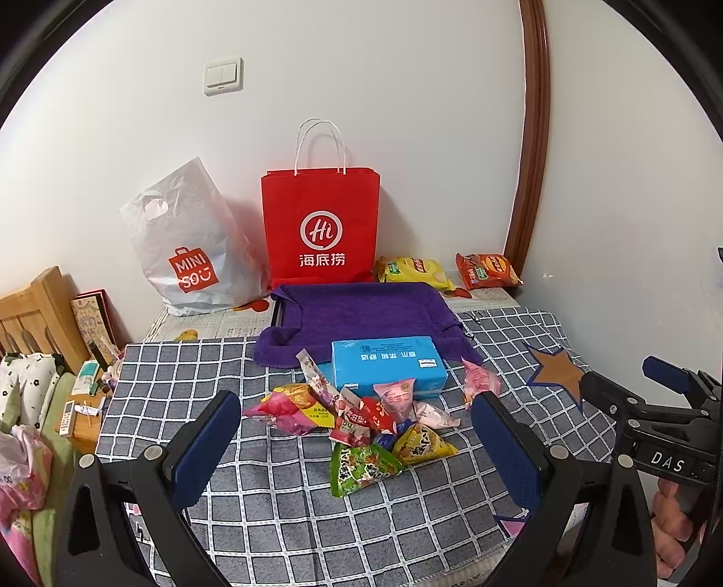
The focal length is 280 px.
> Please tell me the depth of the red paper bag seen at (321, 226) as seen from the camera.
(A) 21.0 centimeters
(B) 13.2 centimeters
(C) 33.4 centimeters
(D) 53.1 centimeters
(D)
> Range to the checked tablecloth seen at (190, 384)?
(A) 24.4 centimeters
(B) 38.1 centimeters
(B)
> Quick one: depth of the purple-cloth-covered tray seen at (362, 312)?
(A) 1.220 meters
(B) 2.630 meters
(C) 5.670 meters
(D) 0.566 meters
(D)
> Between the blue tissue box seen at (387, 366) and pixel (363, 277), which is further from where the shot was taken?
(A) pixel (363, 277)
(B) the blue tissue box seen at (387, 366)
(A)
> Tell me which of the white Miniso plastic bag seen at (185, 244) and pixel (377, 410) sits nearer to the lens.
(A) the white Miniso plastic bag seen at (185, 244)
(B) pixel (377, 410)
(B)
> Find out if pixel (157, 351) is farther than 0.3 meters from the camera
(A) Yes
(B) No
(A)
